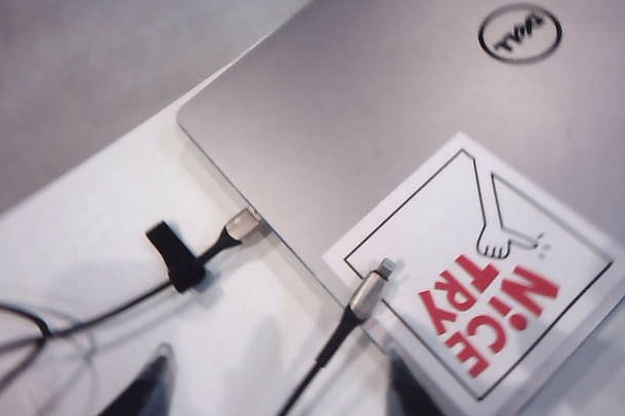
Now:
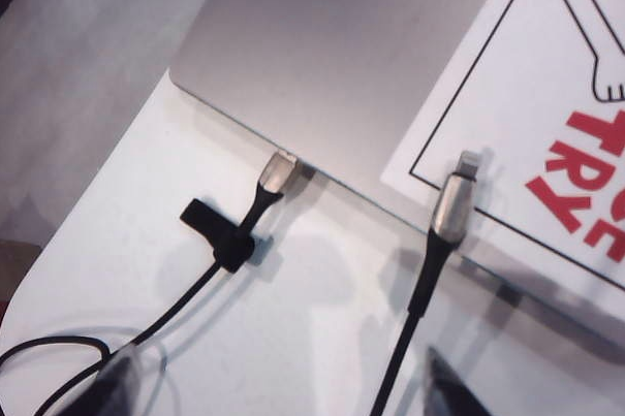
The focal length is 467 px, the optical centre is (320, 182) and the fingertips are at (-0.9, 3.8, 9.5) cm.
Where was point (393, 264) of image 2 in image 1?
[311, 322]
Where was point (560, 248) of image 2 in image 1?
[429, 343]
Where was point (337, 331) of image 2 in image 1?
[253, 363]
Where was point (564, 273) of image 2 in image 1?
[427, 361]
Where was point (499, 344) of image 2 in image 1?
[371, 402]
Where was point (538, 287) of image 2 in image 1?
[408, 367]
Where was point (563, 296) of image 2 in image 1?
[422, 377]
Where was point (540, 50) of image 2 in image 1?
[453, 206]
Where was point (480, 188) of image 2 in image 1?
[389, 286]
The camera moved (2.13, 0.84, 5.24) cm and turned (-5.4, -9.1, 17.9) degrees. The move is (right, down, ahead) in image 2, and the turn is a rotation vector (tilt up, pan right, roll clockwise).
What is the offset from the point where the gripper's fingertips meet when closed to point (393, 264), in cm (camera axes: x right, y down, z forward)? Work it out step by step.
Same point in image 1: (311, 322)
Lens distortion: small
With the camera's turn undone = (311, 322) rotated by (5.4, 9.1, -17.9) degrees = (420, 262)
Shift in x = 420 - 393 = 27 px
Pixels from centre = 420 - 320 = 100 px
Depth = (focal length * move right - pixels from centre * move ahead) / shift = (467 * 2.13 - 100 * 5.24) / 27 = (994.71 - 524) / 27 = 470.71 / 27 = 17.4 cm
Right of the camera = (x - centre x) * depth / focal length = (393 - 320) * 17.4 / 467 = 2.7 cm
Down from the camera = (y - centre y) * depth / focal length = (264 - 182) * 17.4 / 467 = 3.1 cm
Offset = (right, down, depth) - fingertips = (2.7, 3.1, 17.4) - (-0.9, 3.8, 9.5) = (3.6, -0.7, 7.9) cm
Between the fingers? no
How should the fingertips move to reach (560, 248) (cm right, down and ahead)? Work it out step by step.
Same point in image 1: (429, 343)
Lens distortion: small
With the camera's turn undone = (429, 343) rotated by (5.4, 9.1, -17.9) degrees = (546, 250)
Shift in x = 546 - 560 = -14 px
Pixels from centre = 546 - 320 = 226 px
Depth = (focal length * move right - pixels from centre * move ahead) / shift = (467 * 2.13 - 226 * 5.24) / (-14) = (994.71 - 1184.24) / (-14) = -189.53 / (-14) = 13.5 cm
Right of the camera = (x - centre x) * depth / focal length = (560 - 320) * 13.5 / 467 = 6.9 cm
Down from the camera = (y - centre y) * depth / focal length = (248 - 182) * 13.5 / 467 = 1.9 cm
Offset = (right, down, depth) - fingertips = (6.9, 1.9, 13.5) - (-0.9, 3.8, 9.5) = (7.8, -1.9, 4.0) cm
Between the fingers? no
